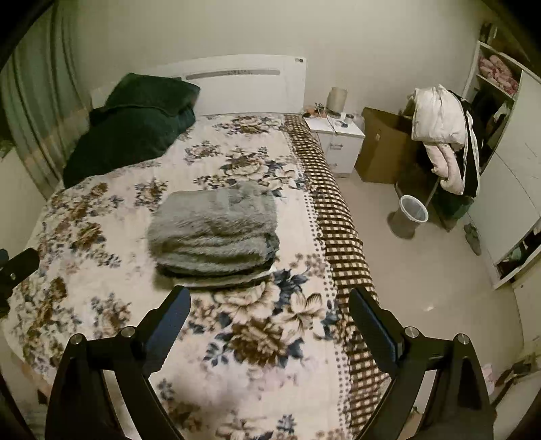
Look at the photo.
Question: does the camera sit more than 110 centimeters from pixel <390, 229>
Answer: yep

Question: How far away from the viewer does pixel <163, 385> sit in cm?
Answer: 43.1 centimeters

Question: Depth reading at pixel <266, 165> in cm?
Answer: 105.3 centimeters

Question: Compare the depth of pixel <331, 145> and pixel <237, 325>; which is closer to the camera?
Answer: pixel <237, 325>

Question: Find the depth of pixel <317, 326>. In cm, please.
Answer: 57.9 centimeters

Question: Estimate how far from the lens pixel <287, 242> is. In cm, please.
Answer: 76.0 centimeters

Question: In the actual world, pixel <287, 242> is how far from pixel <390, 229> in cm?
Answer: 123.8 centimeters

